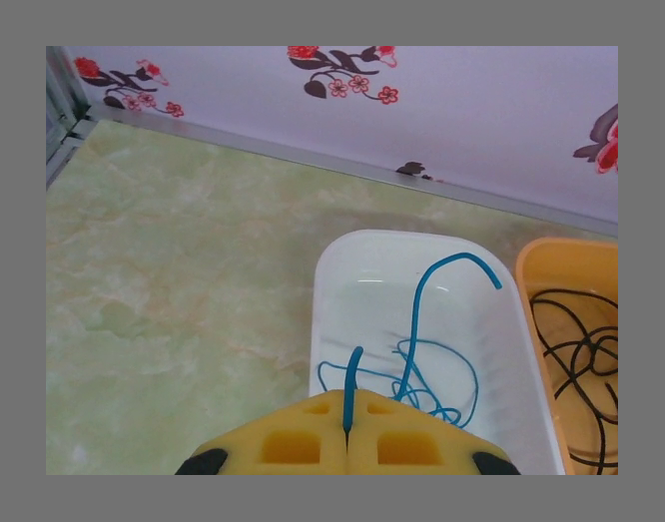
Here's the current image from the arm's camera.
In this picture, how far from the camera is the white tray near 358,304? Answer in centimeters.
approx. 34.9 cm
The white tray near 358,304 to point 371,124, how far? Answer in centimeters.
approx. 20.4 cm
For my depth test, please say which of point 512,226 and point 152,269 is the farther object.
point 512,226
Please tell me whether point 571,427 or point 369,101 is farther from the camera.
point 369,101
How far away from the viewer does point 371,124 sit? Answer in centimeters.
approx. 42.6 cm
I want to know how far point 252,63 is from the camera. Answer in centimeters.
approx. 39.1 cm
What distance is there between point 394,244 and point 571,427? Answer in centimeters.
approx. 21.3 cm
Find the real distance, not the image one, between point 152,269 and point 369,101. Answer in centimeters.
approx. 26.7 cm
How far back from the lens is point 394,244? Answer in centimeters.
approx. 32.8 cm
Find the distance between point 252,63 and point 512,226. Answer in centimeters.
approx. 32.5 cm
